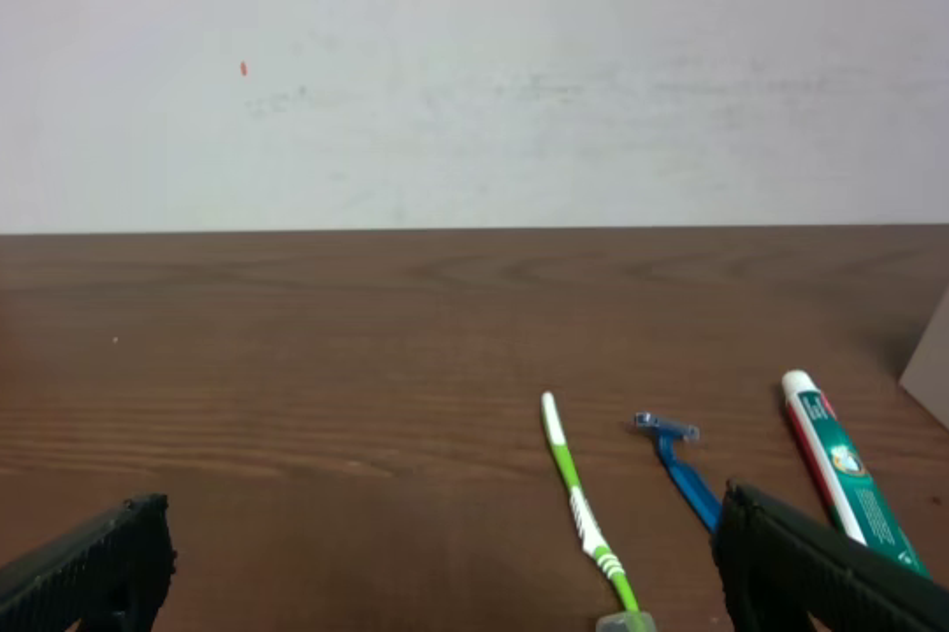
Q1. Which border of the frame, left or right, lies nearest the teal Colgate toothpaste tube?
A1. Right.

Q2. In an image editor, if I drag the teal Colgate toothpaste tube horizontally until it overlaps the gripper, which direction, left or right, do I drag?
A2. Left.

